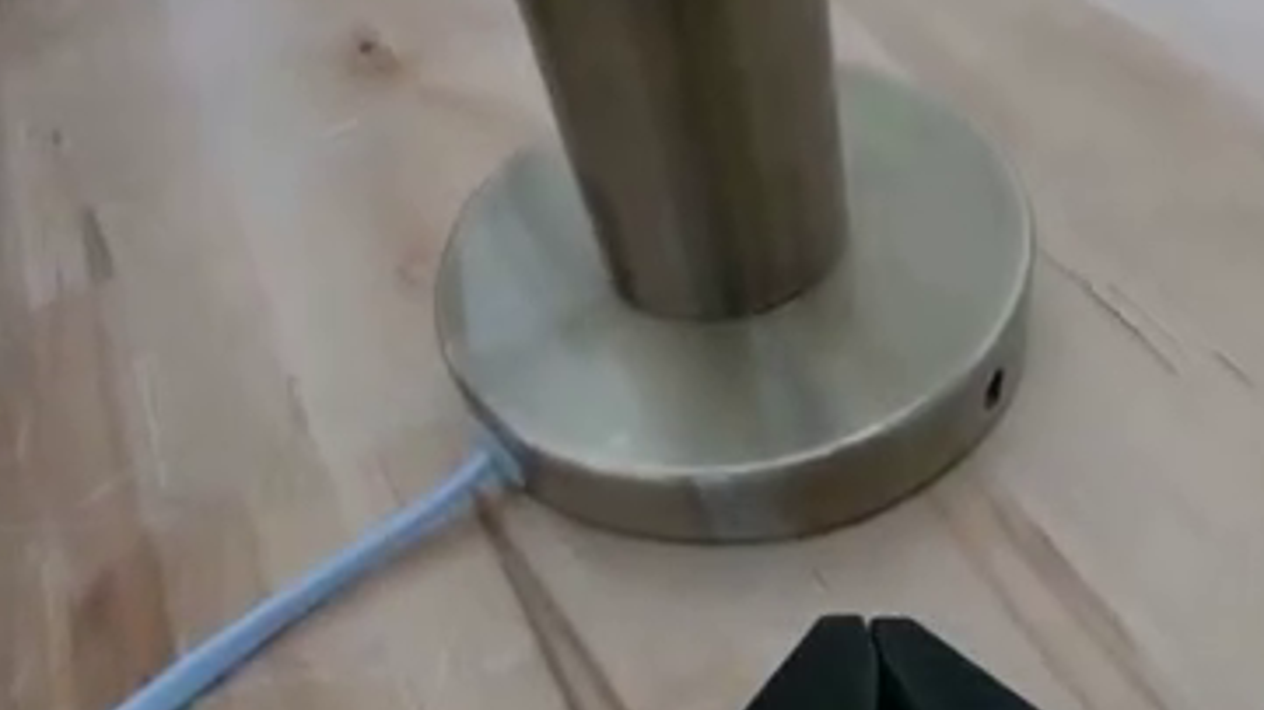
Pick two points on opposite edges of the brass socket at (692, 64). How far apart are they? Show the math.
True size ≈ 3.7 cm
Edge pixels: (545, 79), (831, 51)
Apparent size = √((831 - 545)² + (79 - 51)²) = 287 px
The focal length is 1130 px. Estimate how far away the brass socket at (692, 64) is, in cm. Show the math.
Depth = focal length × true size / apparent size = 1130 × 3.7 / 287 = 14.6 cm
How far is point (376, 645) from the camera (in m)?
0.161
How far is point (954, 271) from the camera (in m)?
0.170
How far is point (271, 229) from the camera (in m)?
0.224
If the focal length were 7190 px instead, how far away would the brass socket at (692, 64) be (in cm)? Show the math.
Depth = focal length × true size / apparent size = 7190 × 3.7 / 287 = 92.7 cm
